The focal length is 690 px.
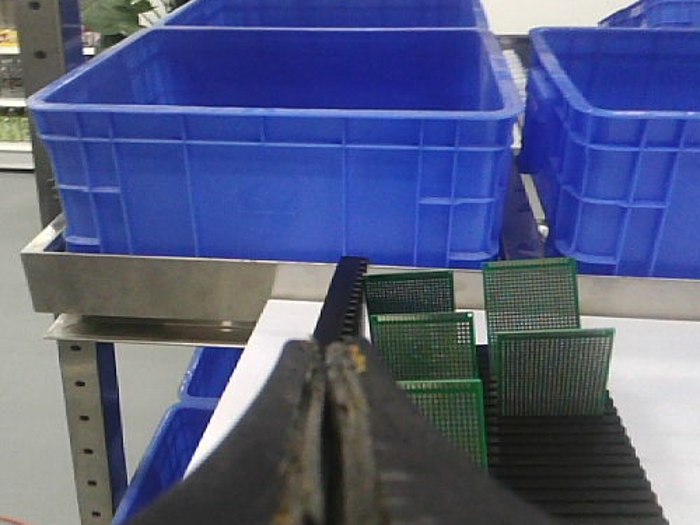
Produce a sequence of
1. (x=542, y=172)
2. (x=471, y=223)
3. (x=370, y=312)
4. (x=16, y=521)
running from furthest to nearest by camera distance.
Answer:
(x=16, y=521), (x=542, y=172), (x=471, y=223), (x=370, y=312)

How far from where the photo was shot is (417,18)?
3.555ft

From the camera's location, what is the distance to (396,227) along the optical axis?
23.87 inches

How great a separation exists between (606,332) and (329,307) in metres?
0.15

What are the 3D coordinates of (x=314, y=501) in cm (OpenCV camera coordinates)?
(-0.4, 2.8, 8.2)

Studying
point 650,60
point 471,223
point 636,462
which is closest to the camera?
point 636,462

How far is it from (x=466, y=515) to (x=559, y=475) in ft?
1.11

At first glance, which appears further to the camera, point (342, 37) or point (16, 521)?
point (16, 521)

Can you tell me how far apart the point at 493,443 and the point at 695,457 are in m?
0.14

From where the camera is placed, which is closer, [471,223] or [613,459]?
[613,459]

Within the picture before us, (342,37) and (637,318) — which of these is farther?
(342,37)

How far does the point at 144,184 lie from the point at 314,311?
189mm

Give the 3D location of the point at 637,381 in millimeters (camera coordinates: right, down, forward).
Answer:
(213, 88, 528)

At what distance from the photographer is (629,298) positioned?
602 millimetres

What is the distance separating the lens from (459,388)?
337 mm

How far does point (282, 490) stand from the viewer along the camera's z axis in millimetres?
73

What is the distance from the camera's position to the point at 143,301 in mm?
650

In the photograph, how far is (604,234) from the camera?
58.8cm

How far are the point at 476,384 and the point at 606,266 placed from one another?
31.3 centimetres

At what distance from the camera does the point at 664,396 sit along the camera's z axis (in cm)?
51.2

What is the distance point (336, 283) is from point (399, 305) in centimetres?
5.0

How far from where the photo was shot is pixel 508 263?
46.2cm

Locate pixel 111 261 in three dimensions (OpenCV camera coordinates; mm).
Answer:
(-221, -1, 634)
